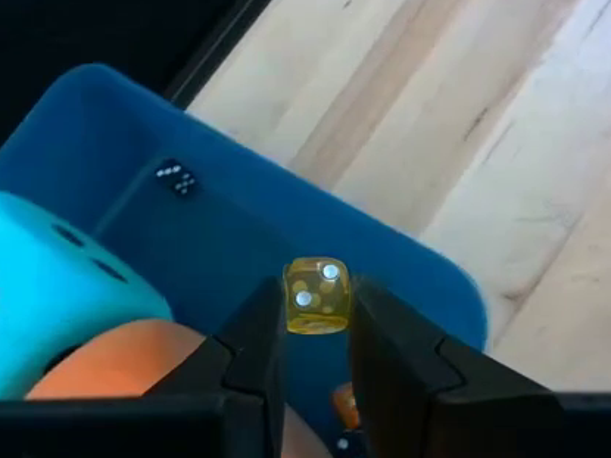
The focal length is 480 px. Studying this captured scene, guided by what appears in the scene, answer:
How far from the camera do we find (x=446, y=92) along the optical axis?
218 mm

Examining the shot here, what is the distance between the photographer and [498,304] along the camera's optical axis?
0.602 ft

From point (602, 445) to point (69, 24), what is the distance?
35.3 centimetres

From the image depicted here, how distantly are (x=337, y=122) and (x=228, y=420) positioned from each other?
0.201m

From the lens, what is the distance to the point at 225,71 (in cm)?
25.5

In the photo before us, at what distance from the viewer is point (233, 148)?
15.4cm

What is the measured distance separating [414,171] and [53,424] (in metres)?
0.191

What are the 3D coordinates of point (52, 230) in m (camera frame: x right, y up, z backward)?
(-0.095, -0.001, -0.174)

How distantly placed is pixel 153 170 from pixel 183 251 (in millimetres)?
49

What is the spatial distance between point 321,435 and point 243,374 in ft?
0.437

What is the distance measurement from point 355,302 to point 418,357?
0.93 inches

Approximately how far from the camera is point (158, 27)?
0.917 ft

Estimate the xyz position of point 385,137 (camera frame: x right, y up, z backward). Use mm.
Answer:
(36, 41, -218)

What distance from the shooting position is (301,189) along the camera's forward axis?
0.145 meters

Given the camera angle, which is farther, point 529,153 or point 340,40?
point 340,40

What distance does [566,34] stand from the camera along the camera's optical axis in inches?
8.40

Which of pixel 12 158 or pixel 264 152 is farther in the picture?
pixel 264 152

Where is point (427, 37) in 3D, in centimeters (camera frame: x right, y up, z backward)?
(5.8, 9.2, -23.0)

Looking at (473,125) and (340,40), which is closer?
(473,125)

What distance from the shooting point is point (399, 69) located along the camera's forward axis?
0.749ft

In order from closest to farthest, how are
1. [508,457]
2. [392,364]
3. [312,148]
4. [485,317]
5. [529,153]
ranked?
[508,457] < [392,364] < [485,317] < [529,153] < [312,148]

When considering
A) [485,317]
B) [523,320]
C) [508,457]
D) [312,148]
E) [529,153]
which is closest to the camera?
[508,457]

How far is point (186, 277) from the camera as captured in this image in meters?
0.219
